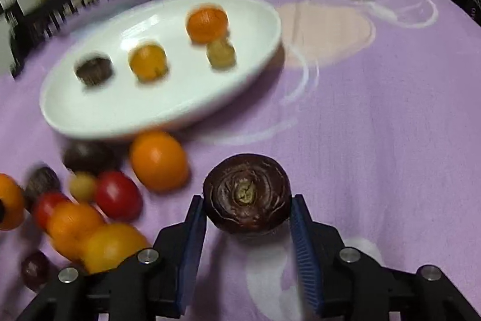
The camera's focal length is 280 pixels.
[request] Before the grasp: does the dark fruit seen at <247, 193> fit within a 17 millimetres grip aperture?
[reply] No
[request] Find which of the dark fruit seen at <247, 193> and the white plate lies farther from the camera.
[reply] I'd go with the white plate.
[request] Depth to the red tomato seen at <119, 200>, please.
[reply] About 150 millimetres.
